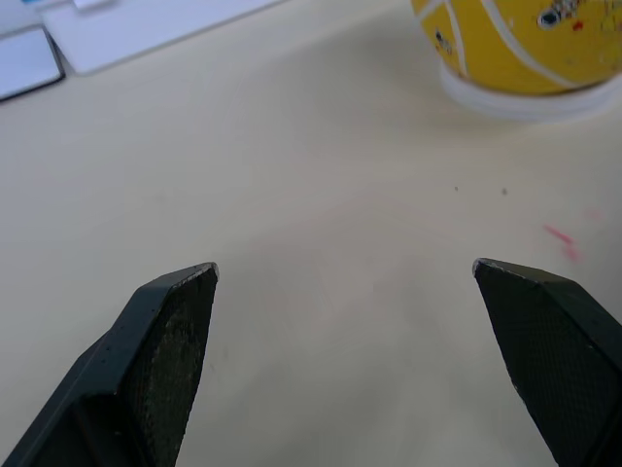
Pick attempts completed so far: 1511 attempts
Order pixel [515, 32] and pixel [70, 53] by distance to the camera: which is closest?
pixel [515, 32]
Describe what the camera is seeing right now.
The view looks down at a pale, mostly bare surface with a few small pink and dark marks on it. A yellow, patterned object with a white base is at the top right, and some white and pale blue flat items are at the top left. Two dark gripper fingers reach in from the bottom corners.
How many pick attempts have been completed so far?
1511 attempts
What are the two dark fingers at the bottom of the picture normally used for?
Gripping and holding objects
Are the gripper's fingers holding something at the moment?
No, there is nothing between the fingers.
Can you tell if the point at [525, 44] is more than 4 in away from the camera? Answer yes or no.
yes
